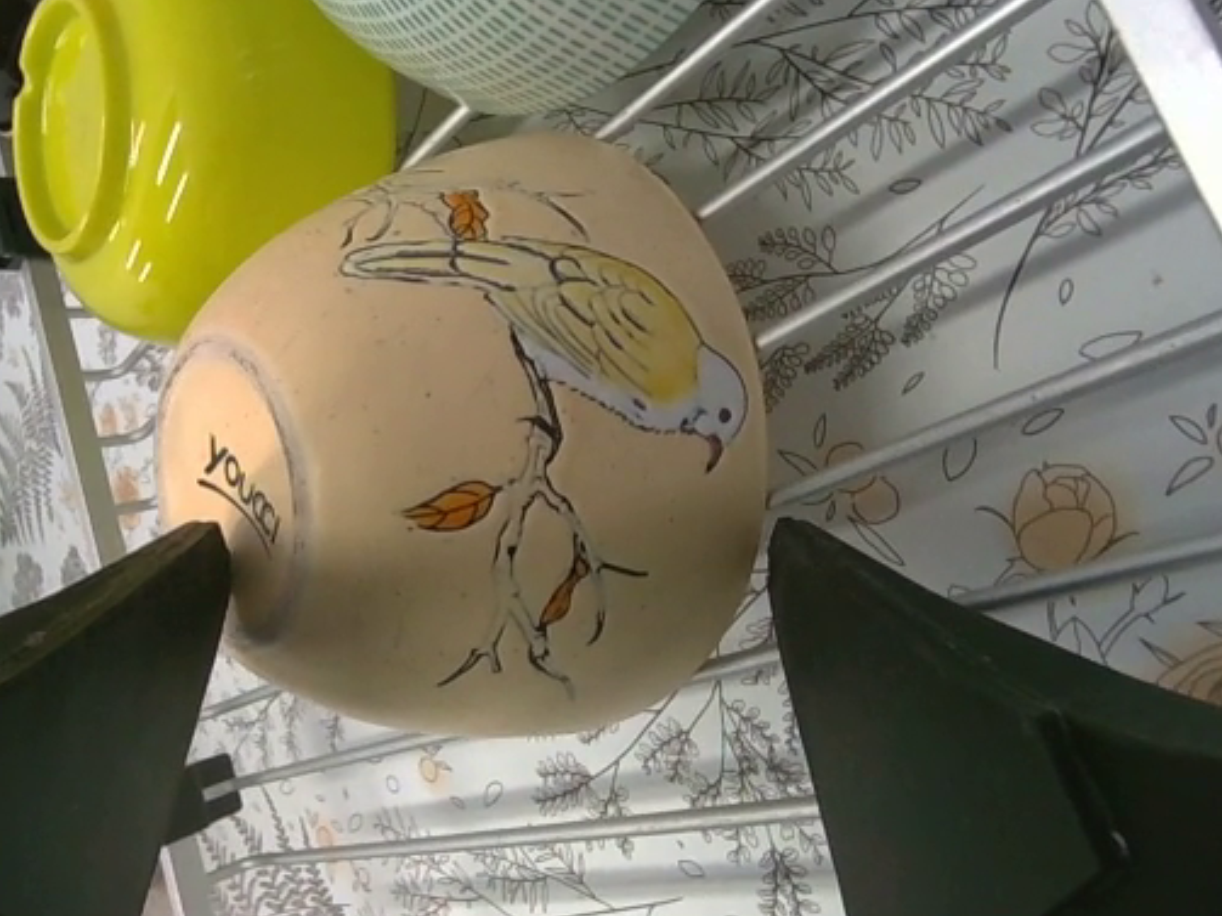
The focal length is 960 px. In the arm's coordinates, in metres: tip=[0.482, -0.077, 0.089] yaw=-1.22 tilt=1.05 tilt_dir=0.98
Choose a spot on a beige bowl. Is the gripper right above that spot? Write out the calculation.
Beige bowl: pixel (467, 419)
Where the gripper would land: (499, 541)
Gap right in the image ≈ 0.009 m, after correcting for the viewing angle (in raw pixels, the point is left of the landing spot)
Gap up in the image ≈ 0.021 m
Image right, in the arm's axes = (cos(yaw), sin(yaw)) = (cos(-1.22), sin(-1.22)) = (0.344, -0.939)
Image up, in the arm's axes = (-sin(yaw), cos(yaw)) = (0.939, 0.344)
Move = gap right × image right + gap up × image up = 0.009 × (0.344, -0.939) + 0.021 × (0.939, 0.344) = (0.023, -0.001) m
Goal = tip + move = (0.482, -0.077) + (0.023, -0.001) = (0.505, -0.078) m
Length of the move = √(0.023² + (-0.001)²) = 0.023 m
Lined up (within 0.02 m)? 0.023 ≥ 0.02, so no
